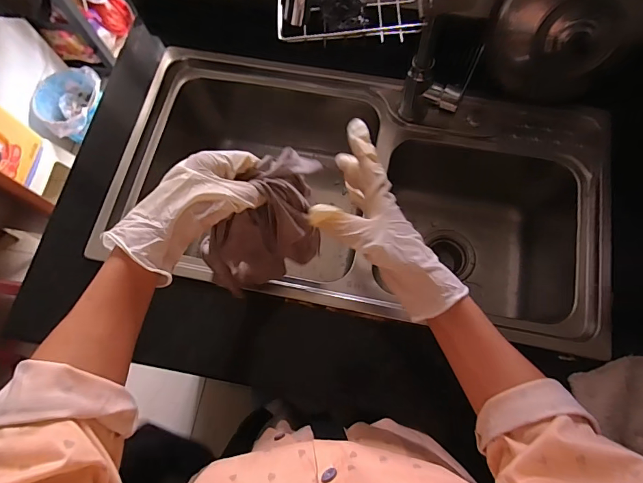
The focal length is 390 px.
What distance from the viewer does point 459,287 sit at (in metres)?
0.35

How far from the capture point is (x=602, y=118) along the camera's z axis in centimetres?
59.6

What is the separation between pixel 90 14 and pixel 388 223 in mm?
1557

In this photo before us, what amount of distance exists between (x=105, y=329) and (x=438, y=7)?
46.8 centimetres

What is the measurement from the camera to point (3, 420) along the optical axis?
24.8 centimetres

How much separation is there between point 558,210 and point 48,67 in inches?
66.20

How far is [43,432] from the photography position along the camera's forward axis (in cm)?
24.9

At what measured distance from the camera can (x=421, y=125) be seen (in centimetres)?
64.6

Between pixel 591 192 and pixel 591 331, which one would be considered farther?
pixel 591 192

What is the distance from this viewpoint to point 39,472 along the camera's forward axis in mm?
231

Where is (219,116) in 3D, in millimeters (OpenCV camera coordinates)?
(-207, -255, 802)

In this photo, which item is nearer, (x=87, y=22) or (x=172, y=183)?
(x=172, y=183)

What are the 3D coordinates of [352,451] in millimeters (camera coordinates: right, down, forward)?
(25, 168, 304)

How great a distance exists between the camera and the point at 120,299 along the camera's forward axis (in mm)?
306

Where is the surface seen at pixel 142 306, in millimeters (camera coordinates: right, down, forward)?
(-153, 56, 333)

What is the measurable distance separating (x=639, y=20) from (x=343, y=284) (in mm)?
539

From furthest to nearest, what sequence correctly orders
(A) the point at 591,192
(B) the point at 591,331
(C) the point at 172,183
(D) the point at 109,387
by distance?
(A) the point at 591,192 → (B) the point at 591,331 → (C) the point at 172,183 → (D) the point at 109,387

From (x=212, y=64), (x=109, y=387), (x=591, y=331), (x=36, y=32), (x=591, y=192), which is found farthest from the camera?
(x=36, y=32)

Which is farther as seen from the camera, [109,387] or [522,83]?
[522,83]

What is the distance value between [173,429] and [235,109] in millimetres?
972

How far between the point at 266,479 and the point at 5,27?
5.308ft

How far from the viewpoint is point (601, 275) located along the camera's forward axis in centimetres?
53.4

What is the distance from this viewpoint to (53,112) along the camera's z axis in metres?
1.41
